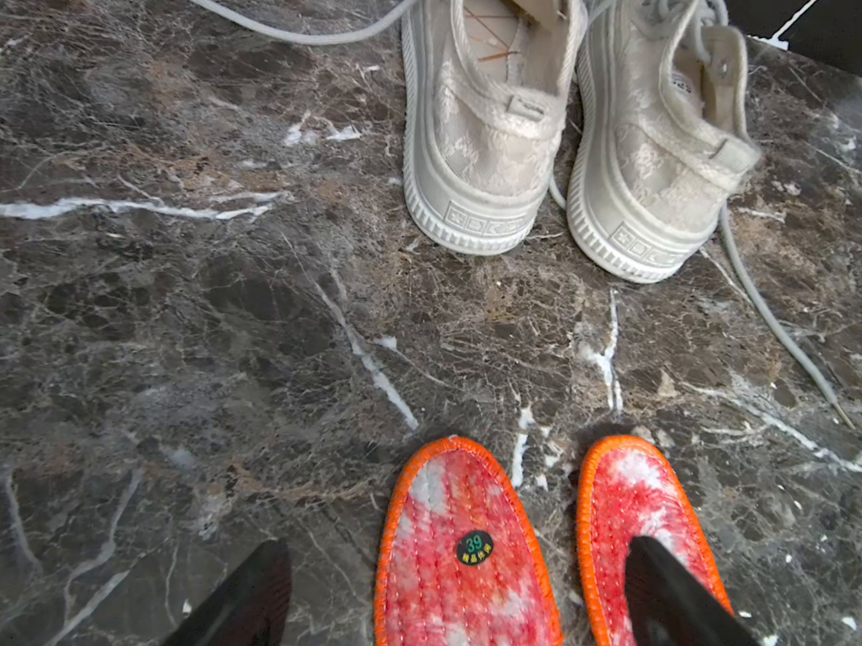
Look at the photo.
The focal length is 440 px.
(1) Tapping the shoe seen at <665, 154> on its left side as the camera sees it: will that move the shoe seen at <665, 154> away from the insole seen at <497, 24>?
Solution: yes
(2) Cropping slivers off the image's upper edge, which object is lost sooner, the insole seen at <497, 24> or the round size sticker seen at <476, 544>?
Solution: the insole
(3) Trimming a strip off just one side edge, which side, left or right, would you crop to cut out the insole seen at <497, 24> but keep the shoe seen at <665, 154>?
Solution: left
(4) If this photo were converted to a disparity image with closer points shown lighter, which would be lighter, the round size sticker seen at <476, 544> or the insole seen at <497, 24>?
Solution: the round size sticker
